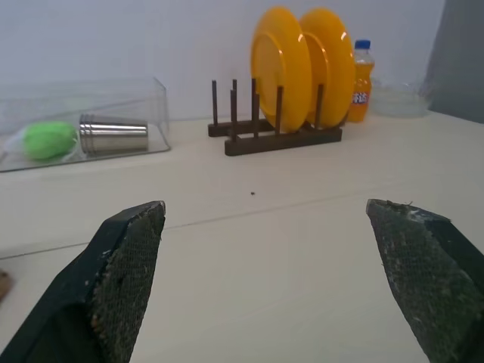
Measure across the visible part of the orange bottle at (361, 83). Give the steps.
Physical size ~ 15.3 cm
Edge pixels: (358, 121), (365, 40)
Size in pixels = sqrt((365 - 358)**2 + (121 - 40)**2) = 81 px
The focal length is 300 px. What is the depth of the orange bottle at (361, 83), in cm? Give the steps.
Depth = focal length * physical size / size in pixels = 300 * 15.3 / 81 = 56.7 cm
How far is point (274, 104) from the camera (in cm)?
47.7
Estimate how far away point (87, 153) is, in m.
0.424
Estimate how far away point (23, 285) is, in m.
0.214
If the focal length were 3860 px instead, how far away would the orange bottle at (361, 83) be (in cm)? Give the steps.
Depth = focal length * physical size / size in pixels = 3860 * 15.3 / 81 = 729.1 cm
